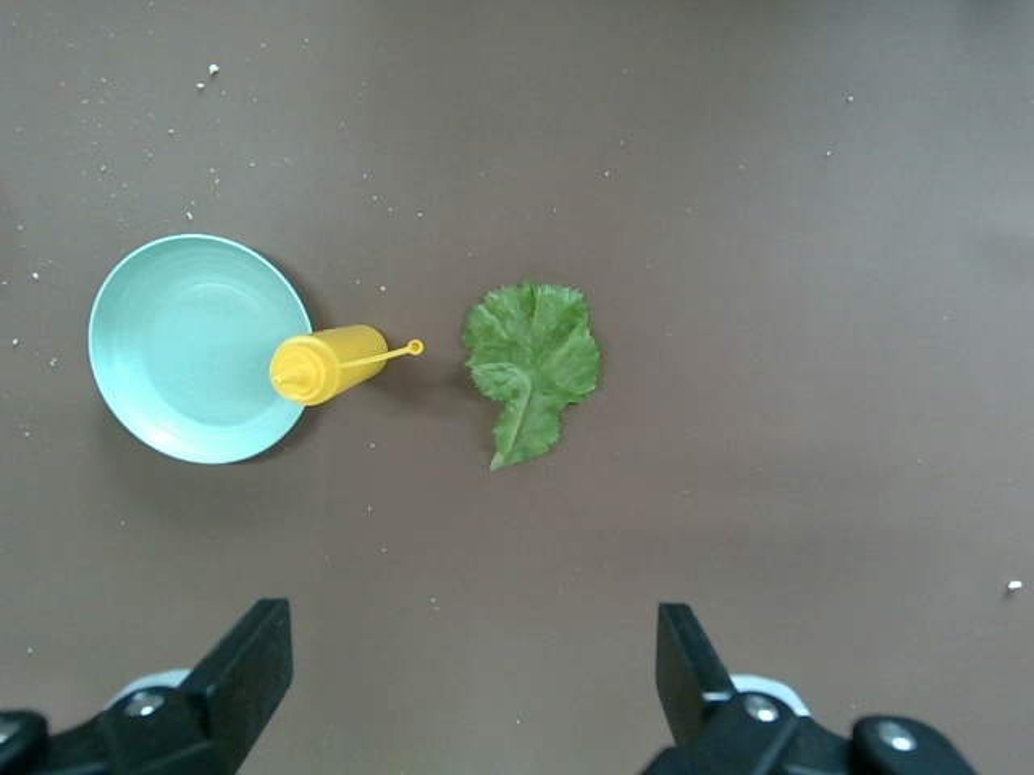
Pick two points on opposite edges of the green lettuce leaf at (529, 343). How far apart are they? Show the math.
Actual size ~ 14.3 cm
Edges: (517, 287), (552, 444)
Apparent size = sqrt((552 - 517)**2 + (444 - 287)**2) = 161 px
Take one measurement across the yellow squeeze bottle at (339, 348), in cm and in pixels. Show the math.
Actual size ~ 4.2 cm
Edges: (330, 329), (356, 383)
Apparent size = sqrt((356 - 330)**2 + (383 - 329)**2) = 60 px
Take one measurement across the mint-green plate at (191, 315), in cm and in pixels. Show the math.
Actual size ~ 19.7 cm
Edges: (184, 459), (210, 236)
Apparent size = sqrt((210 - 184)**2 + (459 - 236)**2) = 225 px
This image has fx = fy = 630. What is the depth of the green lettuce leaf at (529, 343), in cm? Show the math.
Distance = focal length * actual size / apparent size = 630 * 14.3 / 161 = 56.0 cm
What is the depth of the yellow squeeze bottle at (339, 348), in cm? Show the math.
Distance = focal length * actual size / apparent size = 630 * 4.2 / 60 = 44.1 cm
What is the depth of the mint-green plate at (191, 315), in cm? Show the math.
Distance = focal length * actual size / apparent size = 630 * 19.7 / 225 = 55.2 cm
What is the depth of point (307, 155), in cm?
53.2
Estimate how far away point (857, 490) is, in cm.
56.8
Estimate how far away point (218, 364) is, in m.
0.557
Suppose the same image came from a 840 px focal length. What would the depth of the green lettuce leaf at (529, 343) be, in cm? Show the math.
Distance = focal length * actual size / apparent size = 840 * 14.3 / 161 = 74.6 cm
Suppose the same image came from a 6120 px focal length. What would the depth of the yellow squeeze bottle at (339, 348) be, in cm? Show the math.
Distance = focal length * actual size / apparent size = 6120 * 4.2 / 60 = 428.4 cm
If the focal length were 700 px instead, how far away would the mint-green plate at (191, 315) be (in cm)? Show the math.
Distance = focal length * actual size / apparent size = 700 * 19.7 / 225 = 61.3 cm
